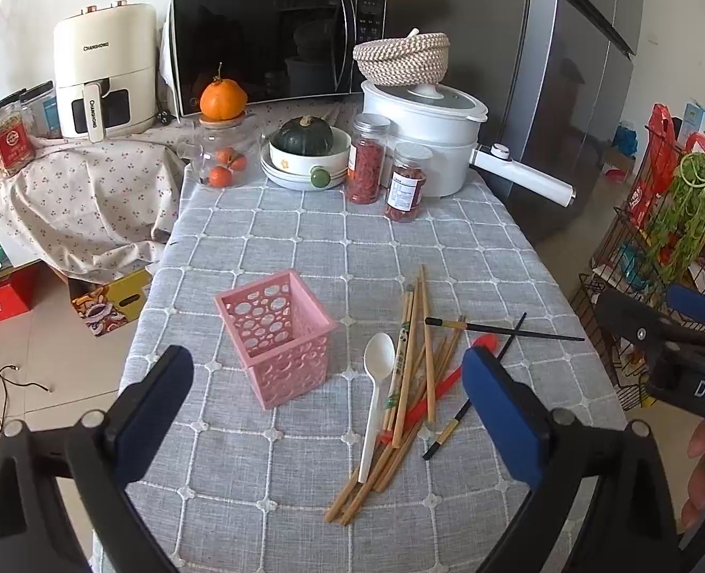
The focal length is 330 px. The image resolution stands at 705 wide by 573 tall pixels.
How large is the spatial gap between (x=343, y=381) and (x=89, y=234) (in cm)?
60.6

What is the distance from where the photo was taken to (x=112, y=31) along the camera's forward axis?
0.329m

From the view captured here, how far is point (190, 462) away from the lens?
240mm

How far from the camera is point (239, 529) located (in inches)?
8.14

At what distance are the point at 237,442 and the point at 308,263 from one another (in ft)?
0.820

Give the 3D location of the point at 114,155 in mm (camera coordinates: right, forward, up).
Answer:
(-463, 473, 249)

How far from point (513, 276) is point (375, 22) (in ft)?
1.917

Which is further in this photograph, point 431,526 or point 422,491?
point 422,491

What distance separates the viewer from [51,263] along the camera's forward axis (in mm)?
476

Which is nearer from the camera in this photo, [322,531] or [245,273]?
[322,531]

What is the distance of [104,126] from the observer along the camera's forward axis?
0.417m

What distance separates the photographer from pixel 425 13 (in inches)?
24.06

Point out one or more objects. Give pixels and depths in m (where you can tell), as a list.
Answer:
- empty pink perforated holder (280, 338)
- microwave (277, 51): 0.501 m

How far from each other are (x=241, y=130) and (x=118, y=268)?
41.9 centimetres

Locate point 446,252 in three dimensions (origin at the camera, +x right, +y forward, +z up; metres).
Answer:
(0.144, 0.482, 0.049)

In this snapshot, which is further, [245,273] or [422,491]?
[245,273]

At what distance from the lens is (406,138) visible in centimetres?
48.0

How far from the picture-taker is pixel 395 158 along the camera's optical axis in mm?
456
